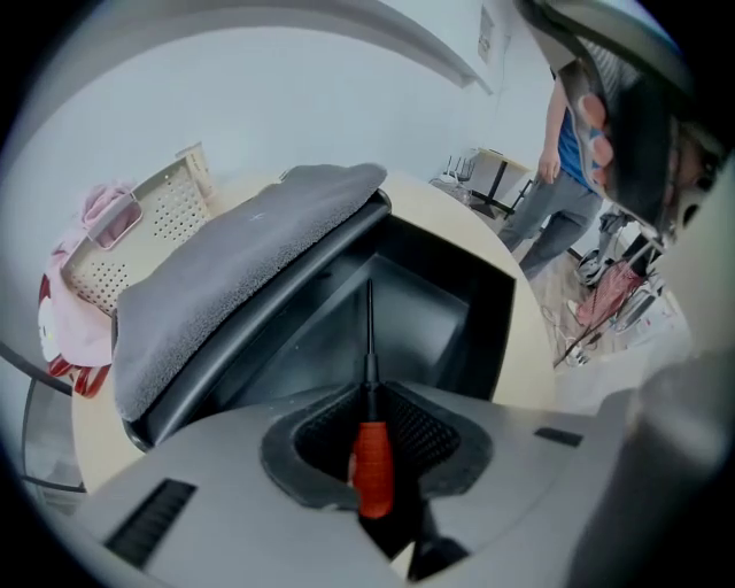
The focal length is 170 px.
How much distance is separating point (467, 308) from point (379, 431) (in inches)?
5.56

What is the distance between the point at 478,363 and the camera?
11.0 centimetres

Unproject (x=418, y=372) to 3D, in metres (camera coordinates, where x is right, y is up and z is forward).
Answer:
(0.040, -0.066, 0.134)

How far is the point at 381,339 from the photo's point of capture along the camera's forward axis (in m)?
0.149

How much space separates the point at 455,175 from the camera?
1297 mm

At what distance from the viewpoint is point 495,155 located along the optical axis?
1.318 metres

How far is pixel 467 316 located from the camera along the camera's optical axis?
0.162m

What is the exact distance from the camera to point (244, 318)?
0.077 metres

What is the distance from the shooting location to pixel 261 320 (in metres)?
0.082

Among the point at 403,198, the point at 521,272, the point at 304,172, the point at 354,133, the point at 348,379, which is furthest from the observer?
the point at 354,133

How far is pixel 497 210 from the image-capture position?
5.548 ft

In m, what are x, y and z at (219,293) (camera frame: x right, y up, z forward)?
(-0.075, 0.000, 0.071)

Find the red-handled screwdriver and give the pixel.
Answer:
(371,466)

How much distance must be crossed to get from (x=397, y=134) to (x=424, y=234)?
48.61 inches

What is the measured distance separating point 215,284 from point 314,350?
0.089 metres

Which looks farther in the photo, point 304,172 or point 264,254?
point 304,172

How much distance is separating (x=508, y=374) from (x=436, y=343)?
77mm

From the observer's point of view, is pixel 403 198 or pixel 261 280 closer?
pixel 261 280
